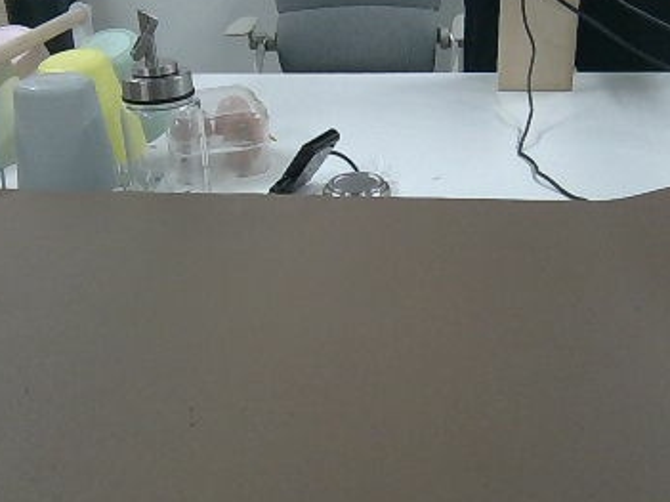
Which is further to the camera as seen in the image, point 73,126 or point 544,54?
point 544,54

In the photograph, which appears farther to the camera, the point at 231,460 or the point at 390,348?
the point at 390,348

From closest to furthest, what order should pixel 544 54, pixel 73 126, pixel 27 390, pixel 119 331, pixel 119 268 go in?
pixel 27 390 < pixel 119 331 < pixel 119 268 < pixel 73 126 < pixel 544 54

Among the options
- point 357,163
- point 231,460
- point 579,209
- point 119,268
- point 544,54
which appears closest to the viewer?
point 231,460

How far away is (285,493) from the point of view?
328 millimetres

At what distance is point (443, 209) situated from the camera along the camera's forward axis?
55.2 centimetres

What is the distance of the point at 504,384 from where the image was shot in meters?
0.38

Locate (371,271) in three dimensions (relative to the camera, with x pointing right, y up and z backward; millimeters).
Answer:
(20, -11, -481)

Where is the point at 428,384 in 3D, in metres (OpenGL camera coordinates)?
(0.041, -0.058, -0.386)

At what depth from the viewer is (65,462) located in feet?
1.15

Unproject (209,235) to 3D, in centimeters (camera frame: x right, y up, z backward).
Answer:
(-7.6, 0.9, -53.3)

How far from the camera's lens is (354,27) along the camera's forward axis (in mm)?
2214

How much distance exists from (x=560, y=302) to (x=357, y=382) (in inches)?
4.73

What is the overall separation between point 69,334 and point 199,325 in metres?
0.06

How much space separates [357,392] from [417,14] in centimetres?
193.2

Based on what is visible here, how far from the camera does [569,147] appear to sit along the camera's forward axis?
0.94 meters

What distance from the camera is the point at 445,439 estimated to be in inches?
13.84

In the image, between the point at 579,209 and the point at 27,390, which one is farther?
the point at 579,209

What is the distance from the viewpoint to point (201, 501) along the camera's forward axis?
0.33 m

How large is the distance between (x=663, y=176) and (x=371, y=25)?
4.762 ft

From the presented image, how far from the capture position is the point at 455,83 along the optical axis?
116.8 centimetres

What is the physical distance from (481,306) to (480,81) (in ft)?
2.56

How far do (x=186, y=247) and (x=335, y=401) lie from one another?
0.583ft
